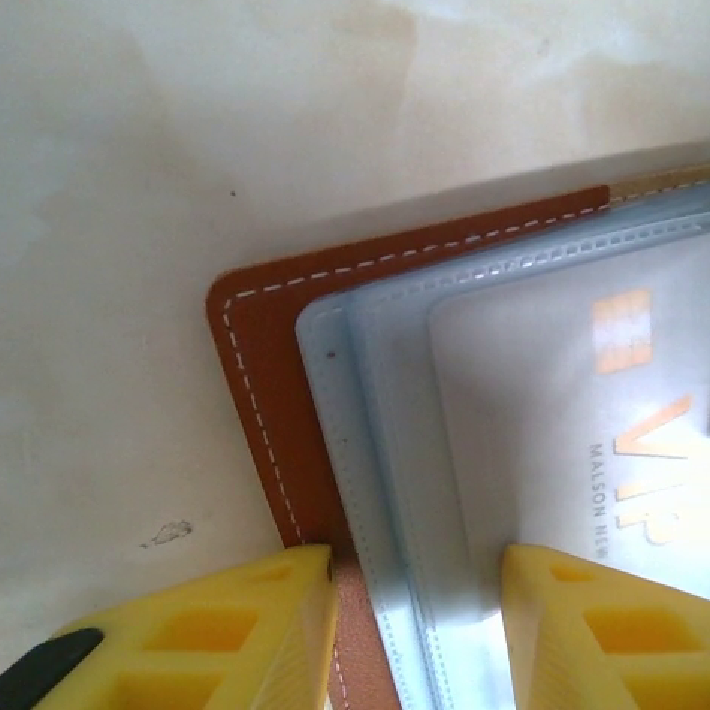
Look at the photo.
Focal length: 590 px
<question>Which way should you move, and how far in each direction, so you point directly at the pale grey plastic credit card at <606, 440>?</question>
<answer>right by 2.8 cm / up by 2.1 cm</answer>
<question>How far laterally do the gripper fingers have to travel to be aligned with the open reddish-brown leather card holder at <271, 383>?</question>
<answer>left by 2.1 cm</answer>
<question>in gripper frame, up/down to the open reddish-brown leather card holder at <271, 383>?</question>
<answer>up by 3.3 cm</answer>
<question>Measured only along the gripper's pointing direction, how far away from the fingertips is the pale grey plastic credit card at <606, 440>?</question>
<answer>0.5 cm</answer>
